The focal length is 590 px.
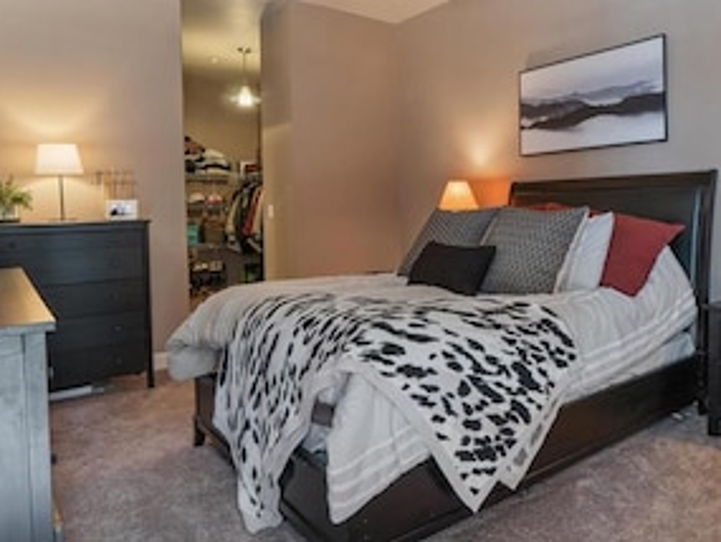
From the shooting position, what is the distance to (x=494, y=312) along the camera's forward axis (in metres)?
2.28

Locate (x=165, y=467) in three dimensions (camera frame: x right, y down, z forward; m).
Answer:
(-0.79, 0.85, 3.04)

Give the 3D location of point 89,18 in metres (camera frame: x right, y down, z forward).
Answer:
(-1.77, -1.79, 4.55)

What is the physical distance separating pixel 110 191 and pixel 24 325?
11.5 ft

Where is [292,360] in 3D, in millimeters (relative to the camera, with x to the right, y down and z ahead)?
(-184, 289, 2143)

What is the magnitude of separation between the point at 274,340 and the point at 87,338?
2.29 meters

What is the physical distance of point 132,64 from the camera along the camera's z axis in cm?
472

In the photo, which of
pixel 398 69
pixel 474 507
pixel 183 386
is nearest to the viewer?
pixel 474 507

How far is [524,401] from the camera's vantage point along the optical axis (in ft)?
6.63

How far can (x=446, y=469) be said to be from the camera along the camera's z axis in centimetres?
187

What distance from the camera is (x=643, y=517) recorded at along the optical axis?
2045 millimetres

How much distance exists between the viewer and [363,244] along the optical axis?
18.1 ft

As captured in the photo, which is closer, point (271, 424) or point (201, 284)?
point (271, 424)

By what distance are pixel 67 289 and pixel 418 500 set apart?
2982mm

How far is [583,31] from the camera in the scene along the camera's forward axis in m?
3.54

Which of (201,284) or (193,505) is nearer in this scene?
(193,505)

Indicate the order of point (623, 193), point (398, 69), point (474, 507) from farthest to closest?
point (398, 69), point (623, 193), point (474, 507)

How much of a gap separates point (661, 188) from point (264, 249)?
4.01 m

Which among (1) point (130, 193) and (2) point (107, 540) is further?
(1) point (130, 193)

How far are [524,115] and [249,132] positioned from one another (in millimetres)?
6053

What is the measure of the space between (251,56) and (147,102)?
278cm

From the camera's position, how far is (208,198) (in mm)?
8966

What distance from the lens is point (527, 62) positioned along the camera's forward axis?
3992 mm
